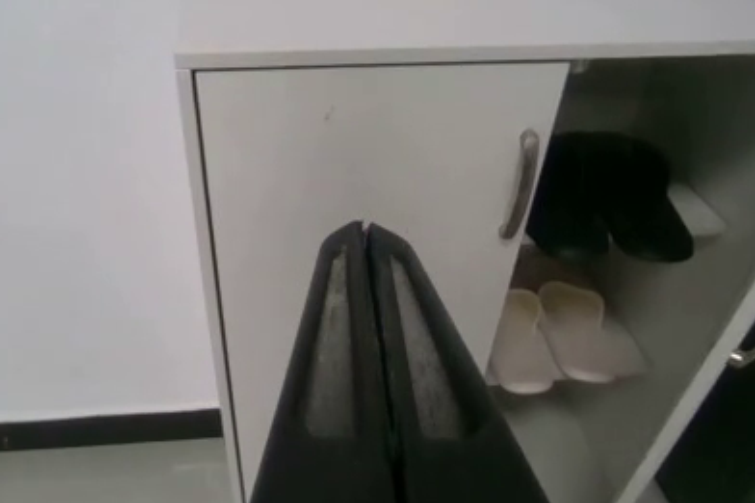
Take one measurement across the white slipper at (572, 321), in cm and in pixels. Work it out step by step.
Actual size ≈ 14.3 cm
Endpoints: (546, 286), (614, 377)
Size in pixels = √((614 - 546)² + (377 - 286)²) = 114 px
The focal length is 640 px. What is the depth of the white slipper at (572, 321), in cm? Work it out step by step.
Distance = focal length · actual size / size in pixels = 640 · 14.3 / 114 = 80.3 cm
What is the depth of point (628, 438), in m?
0.839
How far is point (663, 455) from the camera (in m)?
0.775
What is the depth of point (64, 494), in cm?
103.4
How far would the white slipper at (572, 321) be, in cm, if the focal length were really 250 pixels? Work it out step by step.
Distance = focal length · actual size / size in pixels = 250 · 14.3 / 114 = 31.4 cm
